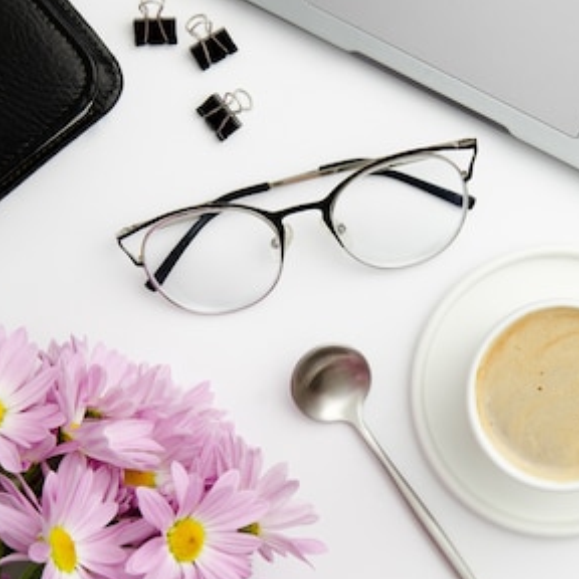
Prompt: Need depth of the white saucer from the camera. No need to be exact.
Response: 69 cm

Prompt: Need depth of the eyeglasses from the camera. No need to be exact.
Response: 69 cm

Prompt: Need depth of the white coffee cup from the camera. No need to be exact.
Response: 68 cm

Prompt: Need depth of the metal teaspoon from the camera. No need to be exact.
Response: 68 cm

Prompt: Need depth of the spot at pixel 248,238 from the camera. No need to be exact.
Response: 69 cm

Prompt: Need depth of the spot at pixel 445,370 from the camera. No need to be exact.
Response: 69 cm

